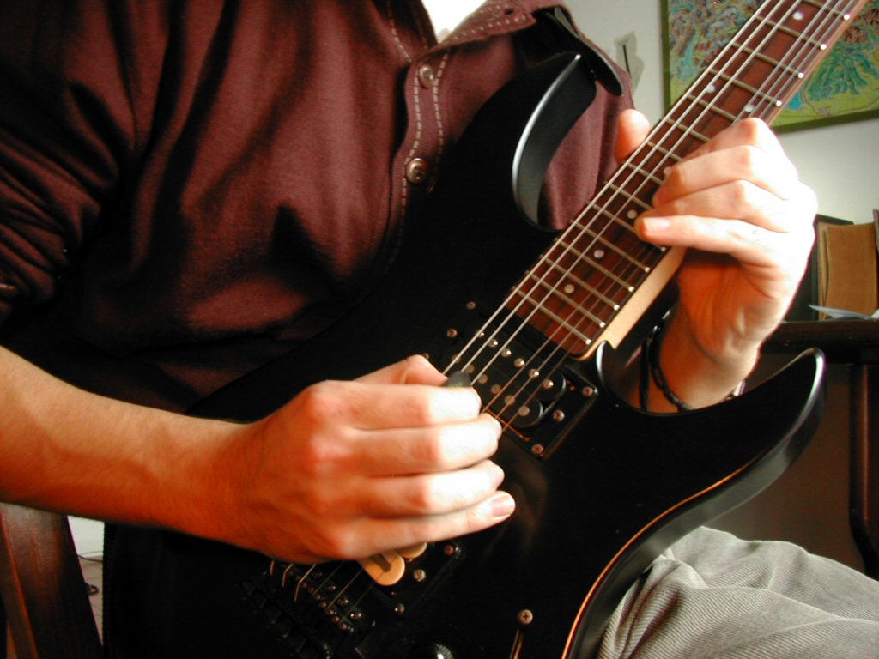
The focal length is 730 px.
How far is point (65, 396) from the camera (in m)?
0.360
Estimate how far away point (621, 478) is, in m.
0.317
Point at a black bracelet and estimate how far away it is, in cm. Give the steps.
Pixel: (658, 370)
Opposite edges: (653, 328), (679, 411)
Size in pixels = sqrt((679 - 653)^2 + (411 - 328)^2) = 87 px
Real size: about 5.3 cm
Depth = focal length * real size / size in pixels = 730 * 5.3 / 87 = 44.5 cm
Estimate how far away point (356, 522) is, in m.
0.300
